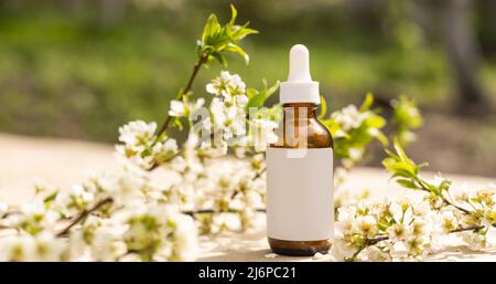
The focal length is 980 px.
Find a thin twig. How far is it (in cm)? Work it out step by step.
Location: (184, 92)
Endpoints: (159, 135), (204, 56)
Size in the image = sqrt((204 - 159)^2 + (135 - 56)^2) = 91 px
Real size: about 4.7 cm
Distance = focal length * real size / size in the image = 980 * 4.7 / 91 = 50.6 cm
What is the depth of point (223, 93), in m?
0.49
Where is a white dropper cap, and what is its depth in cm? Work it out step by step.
Location: (299, 80)
Endpoints: (299, 44), (299, 102)
Size in the image = 102 - 44 = 58 px
Real size: about 2.9 cm
Distance = focal length * real size / size in the image = 980 * 2.9 / 58 = 49.0 cm
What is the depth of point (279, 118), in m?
0.51
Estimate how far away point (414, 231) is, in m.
0.47
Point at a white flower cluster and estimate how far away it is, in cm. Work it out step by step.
Location: (385, 231)
Endpoints: (335, 235), (438, 225)
Size in the image = sqrt((438 - 335)^2 + (235 - 225)^2) = 103 px
Real size: about 4.9 cm
Distance = focal length * real size / size in the image = 980 * 4.9 / 103 = 46.6 cm
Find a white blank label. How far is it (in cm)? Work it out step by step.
Location: (300, 193)
Endpoints: (299, 149), (300, 240)
Size in the image = sqrt((300 - 299)^2 + (240 - 149)^2) = 91 px
Real size: about 4.6 cm
Distance = focal length * real size / size in the image = 980 * 4.6 / 91 = 49.5 cm
